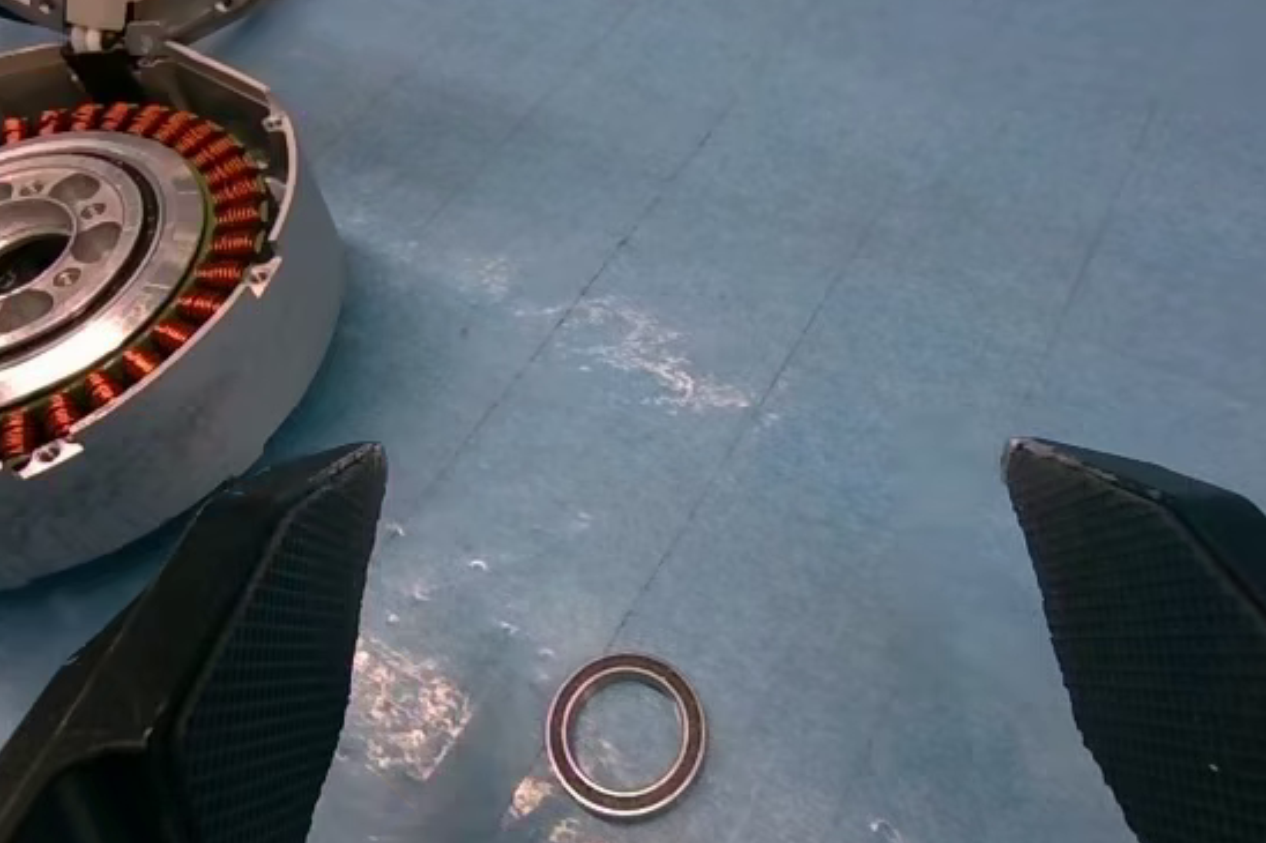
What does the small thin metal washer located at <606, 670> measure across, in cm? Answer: ~2.2 cm
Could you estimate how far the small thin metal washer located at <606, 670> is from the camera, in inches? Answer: ~5.1 in
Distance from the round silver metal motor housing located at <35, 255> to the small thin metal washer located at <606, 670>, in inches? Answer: ~4.6 in
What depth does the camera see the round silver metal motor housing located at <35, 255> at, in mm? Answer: ~154 mm
